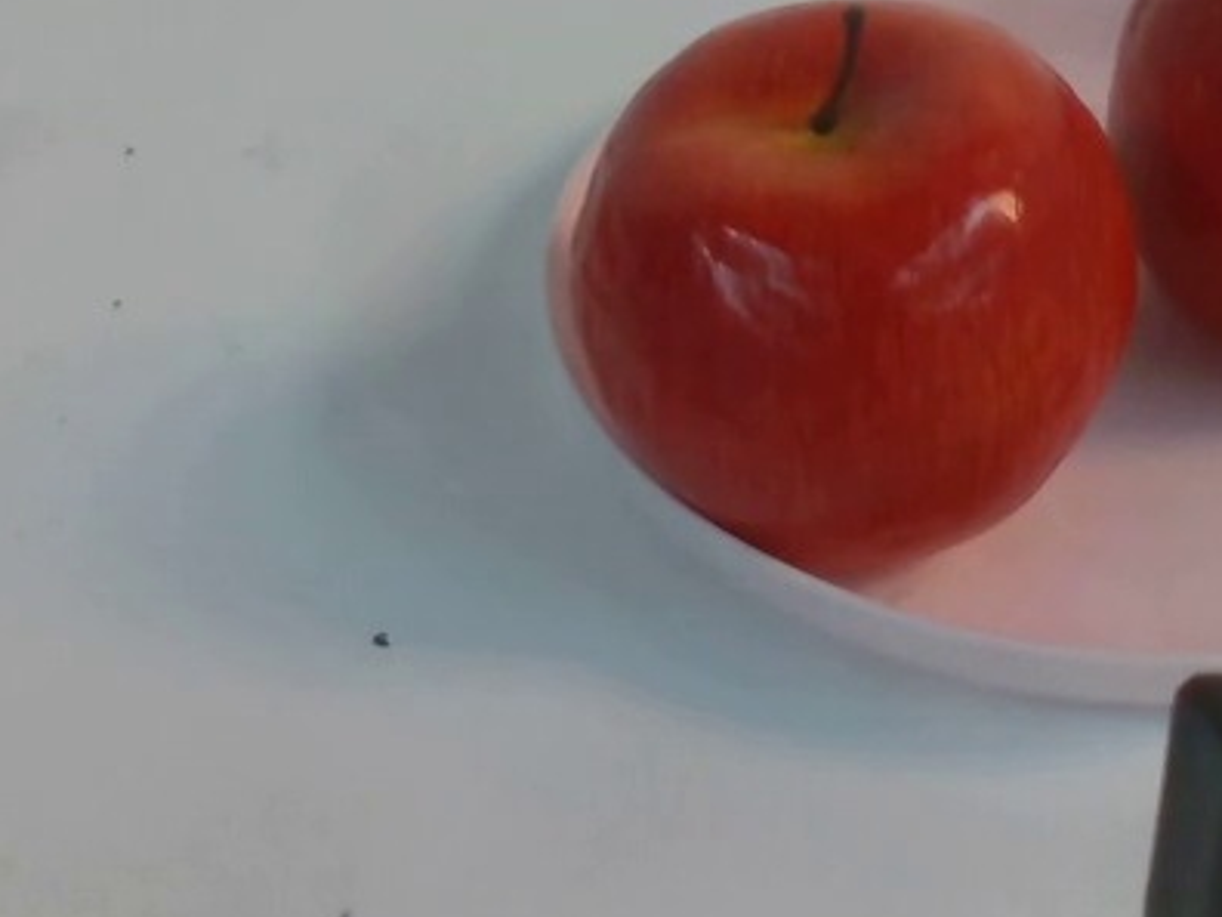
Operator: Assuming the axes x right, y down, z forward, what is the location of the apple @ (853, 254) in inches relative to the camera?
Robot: [1.3, -0.9, 9.3]
